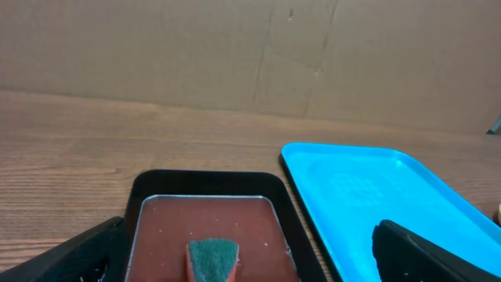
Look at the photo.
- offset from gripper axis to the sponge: 4cm to the left, then 13cm down.
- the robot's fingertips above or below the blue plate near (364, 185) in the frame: Below.
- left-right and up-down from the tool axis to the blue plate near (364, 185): 20cm to the right, then 19cm down.
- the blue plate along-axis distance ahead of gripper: 29cm.
